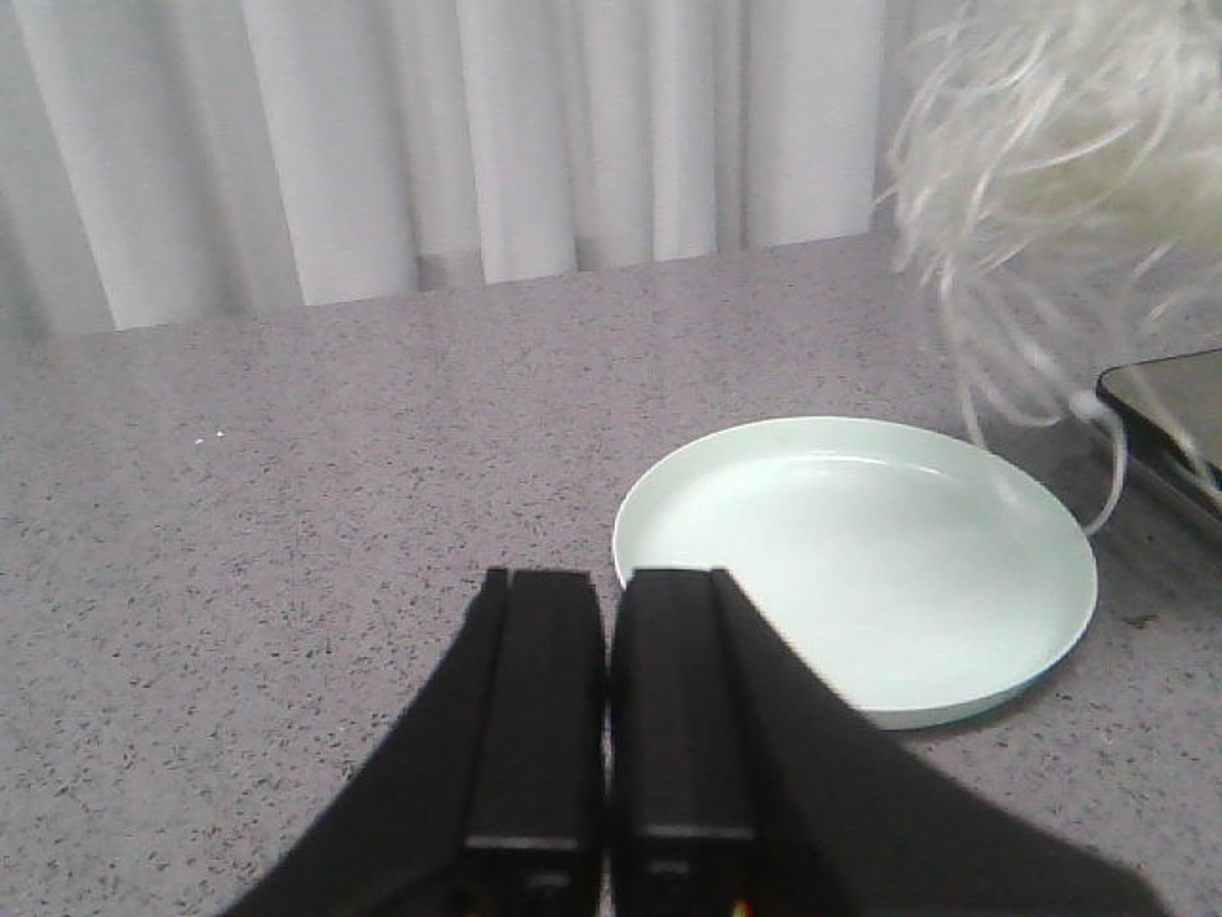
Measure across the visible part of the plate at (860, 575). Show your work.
Actual span: about 18.2 cm
Edge pixels: (678, 449), (1063, 658)
Span in pixels = sqrt((1063 - 678)^2 + (658 - 449)^2) = 438 px
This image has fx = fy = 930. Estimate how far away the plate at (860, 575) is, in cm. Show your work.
Distance from the camera = focal length * actual span / span in pixels = 930 * 18.2 / 438 = 38.6 cm
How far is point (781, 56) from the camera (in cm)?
67.8
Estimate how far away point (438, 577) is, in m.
0.40
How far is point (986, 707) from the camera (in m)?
0.30
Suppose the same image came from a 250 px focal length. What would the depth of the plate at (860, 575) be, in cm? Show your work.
Distance from the camera = focal length * actual span / span in pixels = 250 * 18.2 / 438 = 10.4 cm
